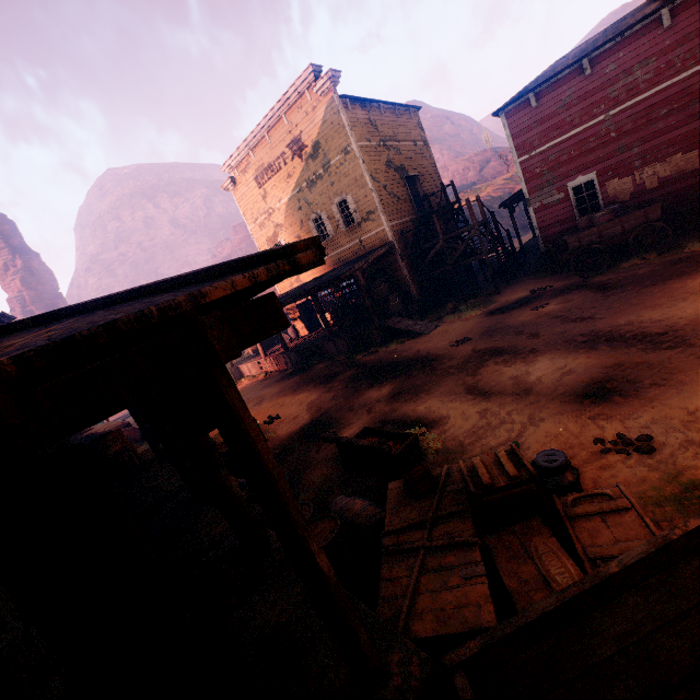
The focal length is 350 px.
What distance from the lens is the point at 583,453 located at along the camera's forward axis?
16.1 ft

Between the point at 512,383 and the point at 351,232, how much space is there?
13627 mm

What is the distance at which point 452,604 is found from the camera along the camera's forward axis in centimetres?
283

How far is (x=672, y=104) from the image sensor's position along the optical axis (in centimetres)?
1162

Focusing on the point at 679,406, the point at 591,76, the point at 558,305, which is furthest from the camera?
the point at 591,76

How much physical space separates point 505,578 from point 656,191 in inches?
621

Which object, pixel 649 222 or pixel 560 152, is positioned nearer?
pixel 649 222

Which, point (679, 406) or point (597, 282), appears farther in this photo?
point (597, 282)

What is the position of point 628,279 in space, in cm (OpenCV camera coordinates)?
(857, -217, 1078)

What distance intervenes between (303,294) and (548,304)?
409 inches

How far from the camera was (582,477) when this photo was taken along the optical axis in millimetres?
4539

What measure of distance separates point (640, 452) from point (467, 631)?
139 inches

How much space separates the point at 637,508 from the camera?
3.21 metres

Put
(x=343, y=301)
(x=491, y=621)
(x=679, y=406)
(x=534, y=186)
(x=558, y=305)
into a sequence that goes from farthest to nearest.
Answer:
(x=343, y=301) > (x=534, y=186) > (x=558, y=305) > (x=679, y=406) > (x=491, y=621)

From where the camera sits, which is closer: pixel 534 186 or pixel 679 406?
pixel 679 406

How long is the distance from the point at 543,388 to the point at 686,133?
1189 centimetres

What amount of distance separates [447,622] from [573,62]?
678 inches

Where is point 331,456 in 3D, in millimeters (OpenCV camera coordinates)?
(-413, 2440, 8008)

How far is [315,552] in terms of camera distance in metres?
2.18

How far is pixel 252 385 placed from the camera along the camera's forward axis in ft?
67.0

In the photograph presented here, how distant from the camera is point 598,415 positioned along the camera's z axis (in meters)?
5.56

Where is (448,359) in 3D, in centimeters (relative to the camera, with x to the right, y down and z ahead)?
(306, 29, 1082)

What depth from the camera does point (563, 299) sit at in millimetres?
11594
